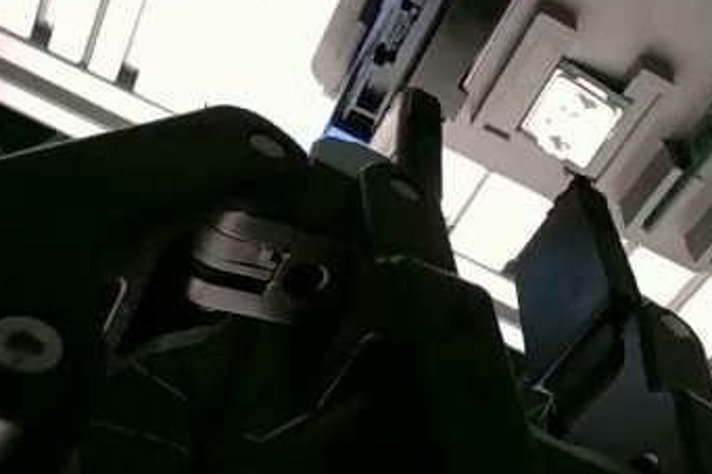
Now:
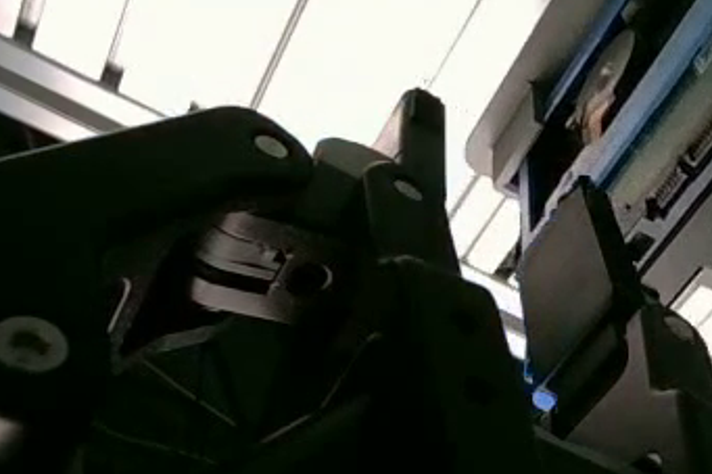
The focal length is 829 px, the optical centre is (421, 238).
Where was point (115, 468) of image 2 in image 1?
on the gripper
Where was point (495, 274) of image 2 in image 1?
hidden
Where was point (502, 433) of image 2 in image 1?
on the gripper
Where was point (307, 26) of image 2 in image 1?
out of view
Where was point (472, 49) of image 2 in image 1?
out of view
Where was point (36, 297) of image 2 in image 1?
on the gripper
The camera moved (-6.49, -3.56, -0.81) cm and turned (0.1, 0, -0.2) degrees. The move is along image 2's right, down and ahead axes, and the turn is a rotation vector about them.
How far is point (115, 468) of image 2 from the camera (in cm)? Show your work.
Same point in image 1: it moves with the camera, so can't triangulate
Estimated depth ~ 7.5 cm
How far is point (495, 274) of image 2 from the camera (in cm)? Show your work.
Same point in image 1: hidden, so can't triangulate
Estimated depth ~ 40.2 cm
